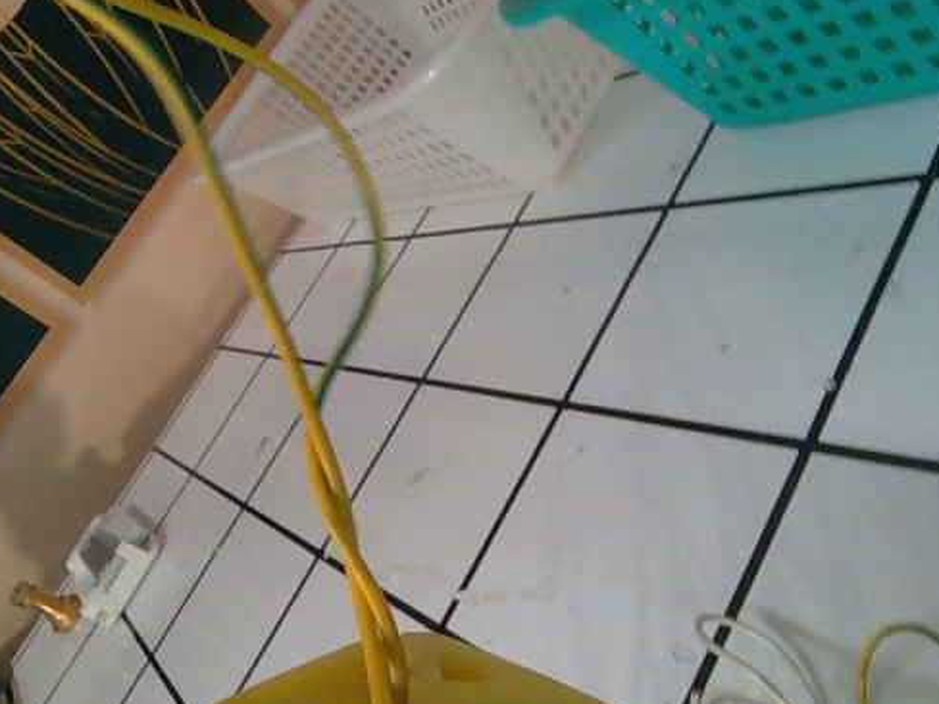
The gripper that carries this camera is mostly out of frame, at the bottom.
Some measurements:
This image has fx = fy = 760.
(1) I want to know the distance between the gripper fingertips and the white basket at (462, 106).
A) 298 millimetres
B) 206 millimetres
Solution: A)
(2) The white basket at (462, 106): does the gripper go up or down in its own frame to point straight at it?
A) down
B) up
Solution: B)
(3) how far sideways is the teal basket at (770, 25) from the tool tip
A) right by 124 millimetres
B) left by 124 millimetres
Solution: A)
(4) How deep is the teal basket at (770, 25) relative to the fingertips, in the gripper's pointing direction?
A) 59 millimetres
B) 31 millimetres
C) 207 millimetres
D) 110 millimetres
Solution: C)
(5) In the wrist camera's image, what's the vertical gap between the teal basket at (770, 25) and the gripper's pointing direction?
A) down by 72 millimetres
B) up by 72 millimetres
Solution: B)
